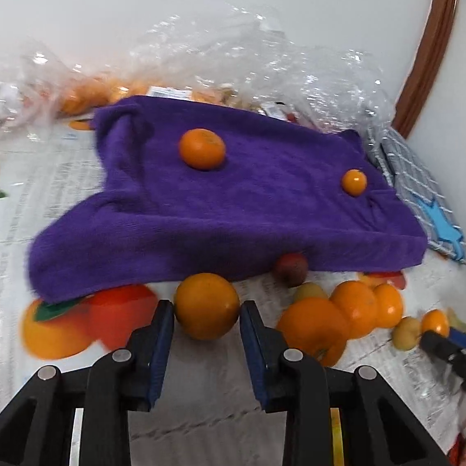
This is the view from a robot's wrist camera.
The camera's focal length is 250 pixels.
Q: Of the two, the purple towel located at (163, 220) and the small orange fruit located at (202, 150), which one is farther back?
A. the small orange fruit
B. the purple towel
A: A.
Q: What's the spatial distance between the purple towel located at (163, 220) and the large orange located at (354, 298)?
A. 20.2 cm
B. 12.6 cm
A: B.
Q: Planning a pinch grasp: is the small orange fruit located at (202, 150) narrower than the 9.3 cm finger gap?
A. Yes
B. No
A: A.
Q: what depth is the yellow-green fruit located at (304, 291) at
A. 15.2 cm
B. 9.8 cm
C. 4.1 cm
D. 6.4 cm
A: A.
